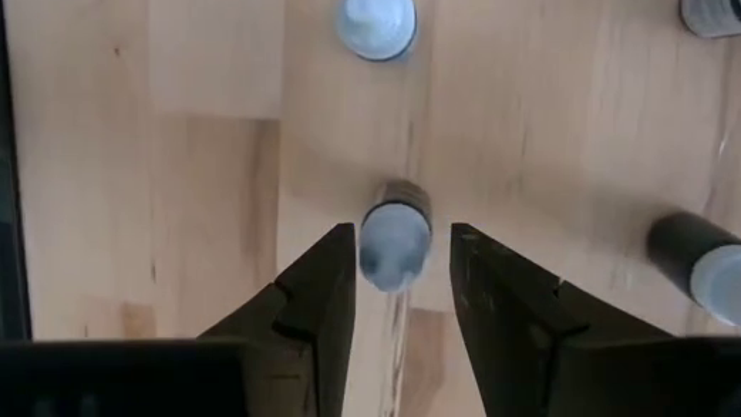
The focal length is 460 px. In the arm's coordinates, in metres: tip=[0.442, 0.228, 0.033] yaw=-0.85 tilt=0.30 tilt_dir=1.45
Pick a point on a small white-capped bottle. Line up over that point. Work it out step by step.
Small white-capped bottle: at (396, 239)
Where the gripper would land: (407, 241)
Offset right in the image ≈ -0.003 m
Offset up in the image ≈ 0.000 m
Image right, in the arm's axes = (cos(yaw), sin(yaw)) = (cos(-0.85), sin(-0.85)) = (0.660, -0.751)
Image up, in the arm's axes = (-sin(yaw), cos(yaw)) = (0.751, 0.660)
Move = offset right × image right + offset up × image up = -0.003 × (0.660, -0.751) + 0.000 × (0.751, 0.660) = (-0.002, 0.002) m
New position = tip + move = (0.442, 0.228) + (-0.002, 0.002) = (0.440, 0.230) m
Distance to move = √((-0.002)² + 0.002²) = 0.003 m
Already lined up (within 0.02 m)? 0.003 < 0.02, so yes
